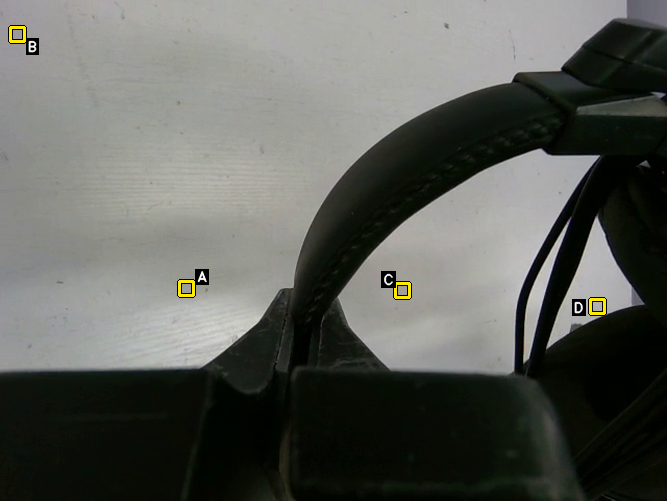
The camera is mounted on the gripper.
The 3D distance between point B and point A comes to 18.8 cm.
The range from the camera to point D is 60.4 cm.
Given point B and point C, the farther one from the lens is point C.
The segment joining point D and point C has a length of 38.5 cm.
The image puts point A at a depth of 30.3 cm.
